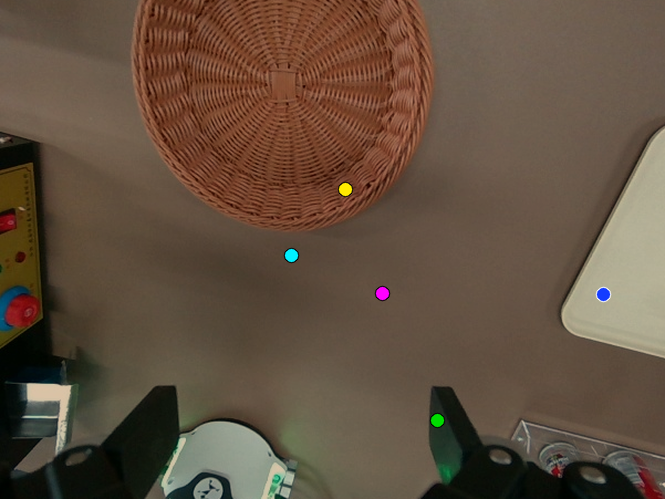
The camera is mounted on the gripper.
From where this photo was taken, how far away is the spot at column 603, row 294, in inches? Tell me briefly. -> It's 20.0 inches away.
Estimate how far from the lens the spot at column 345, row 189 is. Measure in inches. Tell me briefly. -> Estimated at 18.4 inches.
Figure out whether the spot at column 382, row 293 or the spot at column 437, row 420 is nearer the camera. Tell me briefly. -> The spot at column 437, row 420 is closer.
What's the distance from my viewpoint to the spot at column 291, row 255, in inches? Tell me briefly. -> I'd estimate 21.4 inches.
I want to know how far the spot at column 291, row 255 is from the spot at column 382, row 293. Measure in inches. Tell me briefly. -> Roughly 4.9 inches.
